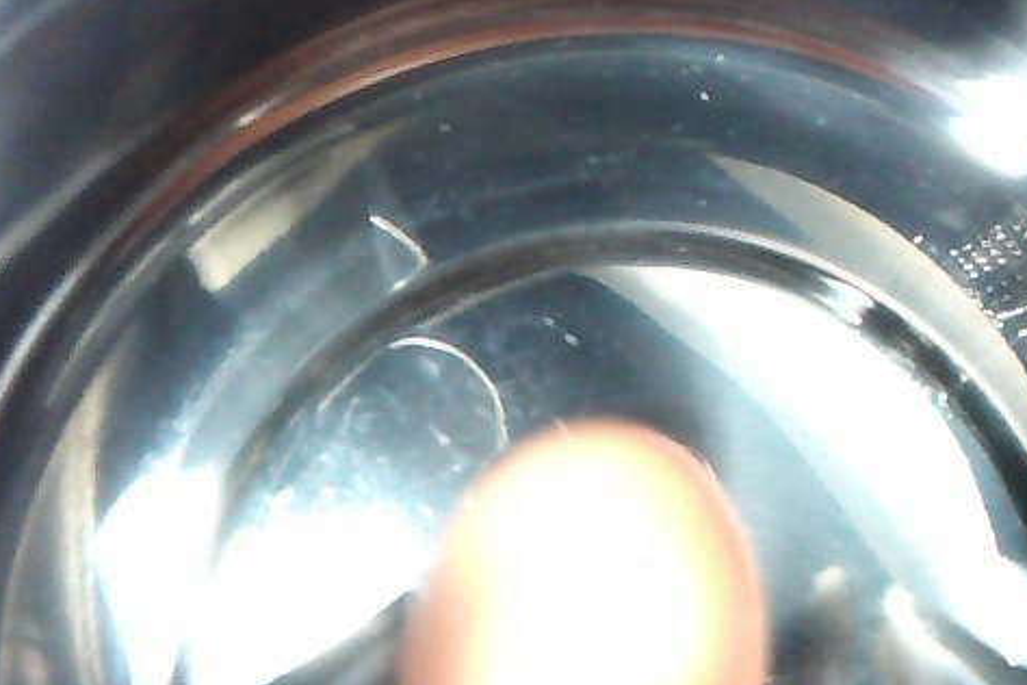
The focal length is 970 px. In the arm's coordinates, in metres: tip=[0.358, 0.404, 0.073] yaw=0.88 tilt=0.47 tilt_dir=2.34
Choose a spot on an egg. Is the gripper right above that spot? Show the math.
Egg: pixel (581, 662)
Going straight down, the gripper lands at: (653, 615)
Offset right in the image ~ -0.010 m
Offset up in the image ~ -0.002 m
Image right, in the arm's axes = (cos(yaw), sin(yaw)) = (cos(0.88), sin(0.88)) = (0.637, 0.771)
Image up, in the arm's axes = (-sin(yaw), cos(yaw)) = (-0.771, 0.637)
Move = offset right * image right + offset up * image up = -0.010 * (0.637, 0.771) + (-0.002) * (-0.771, 0.637) = (-0.005, -0.009) m
New position = tip + move = (0.358, 0.404) + (-0.005, -0.009) = (0.353, 0.395) m
Distance to move = sqrt((-0.005)**2 + (-0.009)**2) = 0.010 m
Lined up (within 0.02 m)? 0.010 < 0.02, so yes
